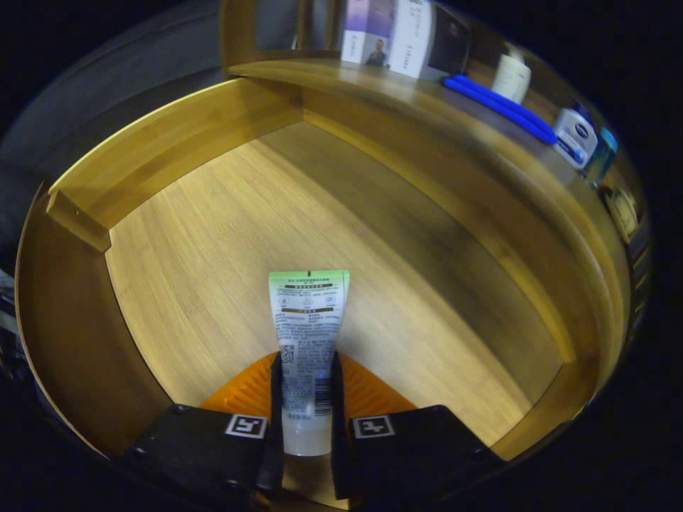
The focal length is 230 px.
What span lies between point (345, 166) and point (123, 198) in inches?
9.09

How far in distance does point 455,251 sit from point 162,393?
0.266 metres

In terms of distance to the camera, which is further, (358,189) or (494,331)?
(358,189)

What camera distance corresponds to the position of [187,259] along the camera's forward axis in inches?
6.02

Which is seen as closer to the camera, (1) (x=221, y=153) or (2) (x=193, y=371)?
(2) (x=193, y=371)

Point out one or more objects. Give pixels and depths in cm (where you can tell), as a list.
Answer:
- open wooden drawer [250, 234]: 17.2 cm
- white bottle [512, 77]
- teal bottle [602, 152]

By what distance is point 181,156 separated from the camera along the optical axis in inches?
6.77

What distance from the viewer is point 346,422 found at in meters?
0.068

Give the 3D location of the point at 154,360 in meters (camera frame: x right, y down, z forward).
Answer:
(-0.133, 0.087, 0.110)

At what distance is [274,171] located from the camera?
0.207 metres

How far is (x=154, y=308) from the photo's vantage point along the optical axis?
0.129 meters

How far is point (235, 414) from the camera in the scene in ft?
0.196

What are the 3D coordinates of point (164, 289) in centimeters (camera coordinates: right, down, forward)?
(-13.3, 2.8, 13.8)

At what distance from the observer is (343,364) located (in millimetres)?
119

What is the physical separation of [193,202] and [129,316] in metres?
0.131

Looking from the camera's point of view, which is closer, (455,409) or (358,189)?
(455,409)

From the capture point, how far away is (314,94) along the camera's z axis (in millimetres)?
205

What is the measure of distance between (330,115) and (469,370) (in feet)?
1.026
